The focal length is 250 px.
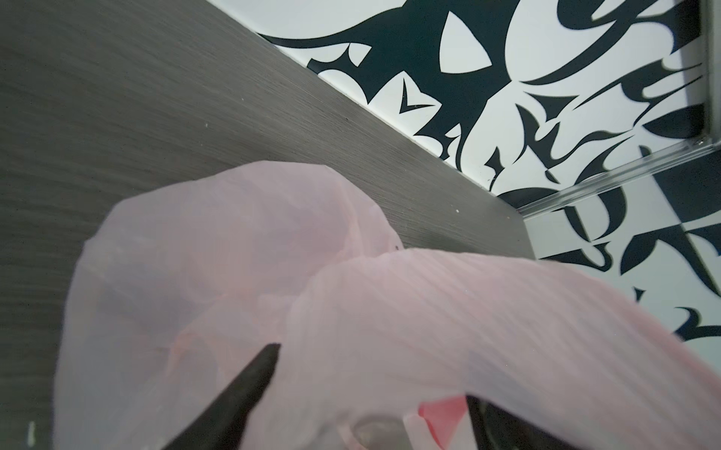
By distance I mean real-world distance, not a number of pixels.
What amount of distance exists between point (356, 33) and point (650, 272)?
817 mm

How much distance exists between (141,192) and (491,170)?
2.230ft

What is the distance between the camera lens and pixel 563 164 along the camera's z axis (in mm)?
653

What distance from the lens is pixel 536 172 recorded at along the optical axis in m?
0.675

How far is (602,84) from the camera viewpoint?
0.461 metres

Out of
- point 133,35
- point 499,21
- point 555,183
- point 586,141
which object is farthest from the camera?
point 555,183

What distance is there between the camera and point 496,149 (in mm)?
590

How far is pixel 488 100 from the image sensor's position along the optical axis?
476 millimetres

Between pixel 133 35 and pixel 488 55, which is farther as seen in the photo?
pixel 488 55

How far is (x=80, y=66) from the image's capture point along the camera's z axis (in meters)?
0.192

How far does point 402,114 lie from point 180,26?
13.57 inches

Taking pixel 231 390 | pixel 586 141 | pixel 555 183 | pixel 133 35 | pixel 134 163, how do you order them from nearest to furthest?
pixel 231 390 → pixel 134 163 → pixel 133 35 → pixel 586 141 → pixel 555 183

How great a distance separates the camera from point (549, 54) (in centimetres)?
40.8

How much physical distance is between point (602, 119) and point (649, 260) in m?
0.350

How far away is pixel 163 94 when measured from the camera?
0.224 metres

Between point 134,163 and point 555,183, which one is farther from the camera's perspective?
point 555,183

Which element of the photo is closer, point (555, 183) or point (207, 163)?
point (207, 163)

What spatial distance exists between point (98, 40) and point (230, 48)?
114 mm

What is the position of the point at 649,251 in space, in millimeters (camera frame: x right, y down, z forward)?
(678, 83, 608)

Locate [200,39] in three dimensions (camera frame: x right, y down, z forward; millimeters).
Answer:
(-180, -176, 268)

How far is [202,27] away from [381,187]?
0.274 m

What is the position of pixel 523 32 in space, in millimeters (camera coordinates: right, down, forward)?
(233, -258, 379)

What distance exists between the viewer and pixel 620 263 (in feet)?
2.107
